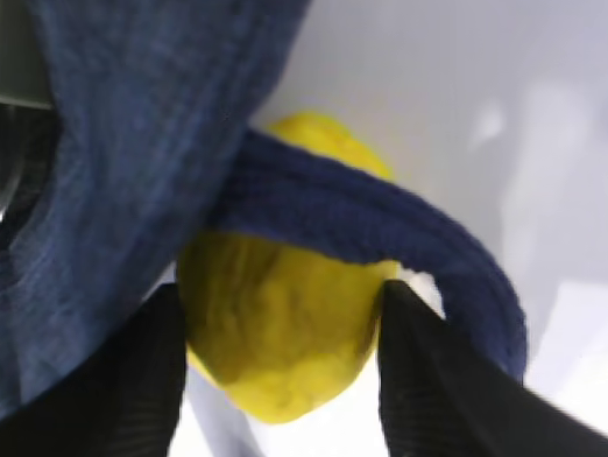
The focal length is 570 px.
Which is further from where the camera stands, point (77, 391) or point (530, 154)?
point (530, 154)

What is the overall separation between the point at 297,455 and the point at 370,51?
0.392 ft

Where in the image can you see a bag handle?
(375, 229)

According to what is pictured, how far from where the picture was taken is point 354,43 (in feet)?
0.49

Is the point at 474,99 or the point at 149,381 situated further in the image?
the point at 474,99

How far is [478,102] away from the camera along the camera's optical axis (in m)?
0.14

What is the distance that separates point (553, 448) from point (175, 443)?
0.16 meters

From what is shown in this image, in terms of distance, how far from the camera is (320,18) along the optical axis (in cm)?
15.0

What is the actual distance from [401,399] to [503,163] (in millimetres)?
66

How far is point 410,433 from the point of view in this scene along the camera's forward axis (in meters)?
0.10

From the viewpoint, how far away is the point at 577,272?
0.14m

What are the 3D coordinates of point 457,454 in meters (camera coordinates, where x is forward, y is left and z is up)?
(0.075, -0.019, -0.028)

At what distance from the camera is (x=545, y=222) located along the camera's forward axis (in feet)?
0.45

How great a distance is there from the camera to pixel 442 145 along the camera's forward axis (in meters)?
0.14

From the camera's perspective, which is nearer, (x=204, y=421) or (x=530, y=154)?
(x=530, y=154)

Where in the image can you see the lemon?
(281,328)

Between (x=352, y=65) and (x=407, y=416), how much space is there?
3.54 inches

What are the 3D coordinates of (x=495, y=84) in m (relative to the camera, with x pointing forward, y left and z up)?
(0.136, -0.045, 0.034)

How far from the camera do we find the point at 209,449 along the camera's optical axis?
0.19 meters
